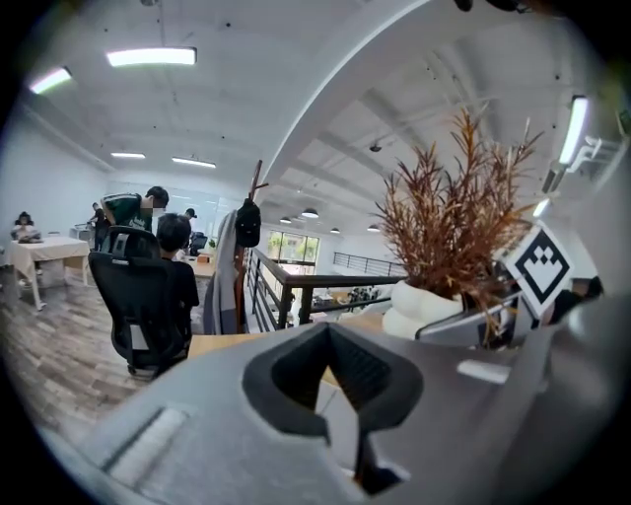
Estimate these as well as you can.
Point (334, 249) is farther from the camera than point (329, 139) by 3.9 m.
Comparing how far point (201, 264) and point (279, 270) are from the camera, the nearer is point (279, 270).
As the crow flies, point (329, 139) to point (272, 244) is 4.8 m.
From the viewpoint of this photo, point (272, 244) is 6.4 m away.
Going straight from point (235, 262) to point (312, 236) covers 6.0 m.
The distance from point (334, 249) to point (279, 270) is 5.9 m.
The depth of point (312, 236) is 6.8 m.
By my estimate, point (235, 262) is 0.8 m from the camera.
